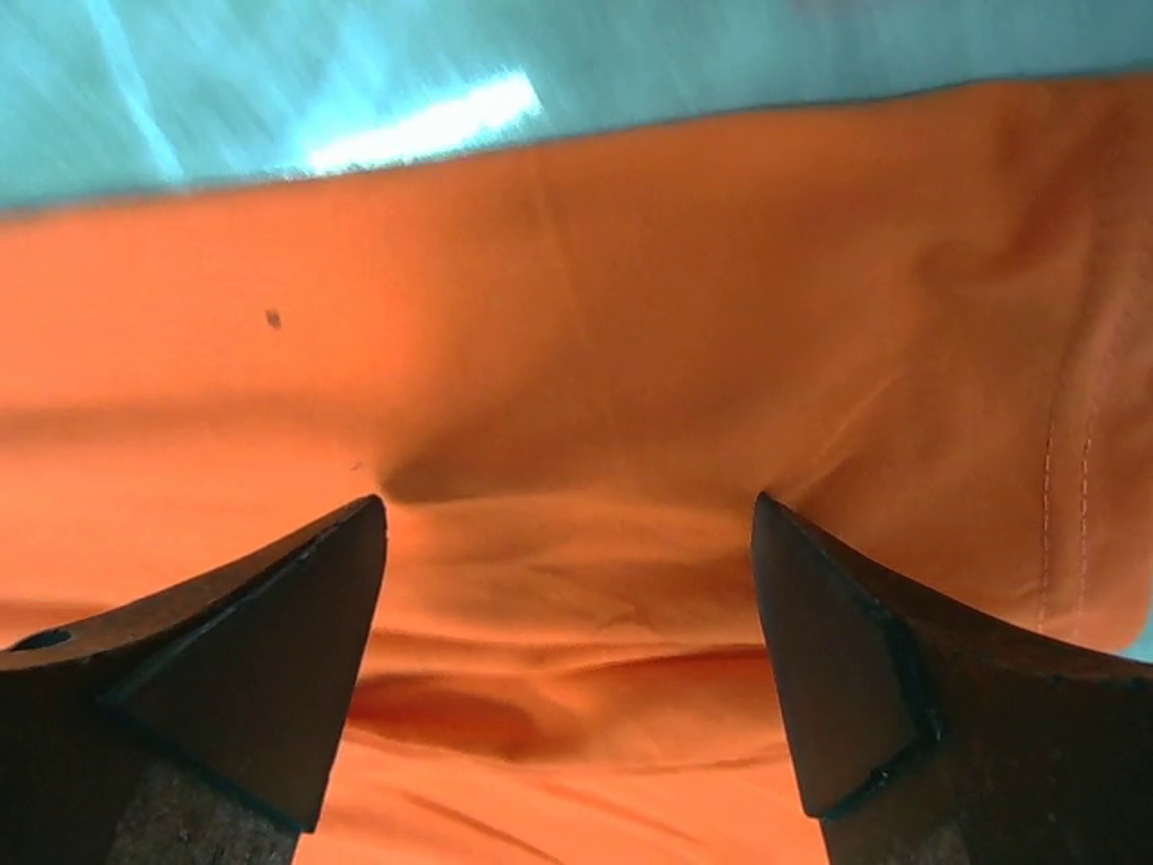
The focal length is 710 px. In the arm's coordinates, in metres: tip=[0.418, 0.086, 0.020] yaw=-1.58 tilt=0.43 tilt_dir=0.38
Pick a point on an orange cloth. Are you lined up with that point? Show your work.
Orange cloth: at (874, 314)
Spot straight below the gripper: (565, 516)
Offset right in the image ~ 0.055 m
Offset up in the image ~ 0.047 m
Image right, in the arm's axes = (cos(yaw), sin(yaw)) = (cos(-1.58), sin(-1.58)) = (-0.009, -1.000)
Image up, in the arm's axes = (-sin(yaw), cos(yaw)) = (1.000, -0.009)
Move = offset right * image right + offset up * image up = 0.055 * (-0.009, -1.000) + 0.047 * (1.000, -0.009) = (0.047, -0.055) m
Target = tip + move = (0.418, 0.086) + (0.047, -0.055) = (0.465, 0.031) m
Length of the move = sqrt(0.047**2 + (-0.055)**2) = 0.072 m
Lined up (within 0.02 m)? 0.072 >= 0.02, so no
